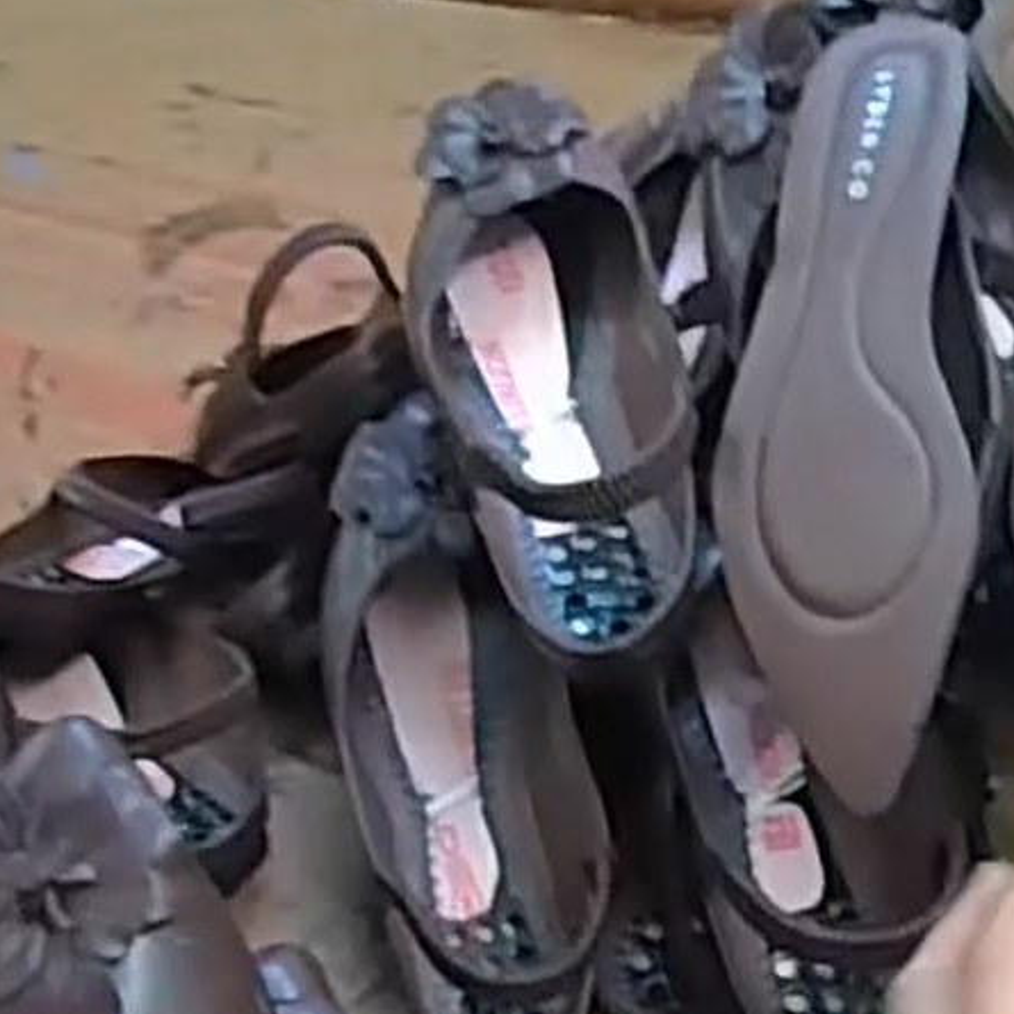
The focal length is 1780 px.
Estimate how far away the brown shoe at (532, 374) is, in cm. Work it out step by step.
Opposite edges: (468, 91), (643, 661)
Real size parallel to the image plane ≈ 20.3 cm
Size in pixels = sqrt((643 - 468)^2 + (661 - 91)^2) = 596 px
Distance from the camera = focal length * real size / size in pixels = 1780 * 20.3 / 596 = 60.6 cm
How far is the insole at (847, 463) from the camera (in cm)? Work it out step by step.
Opposite edges: (857, 26), (857, 815)
Real size parallel to the image plane ≈ 23.6 cm
Size in pixels = 815 - 26 = 789 px
Distance from the camera = focal length * real size / size in pixels = 1780 * 23.6 / 789 = 53.2 cm
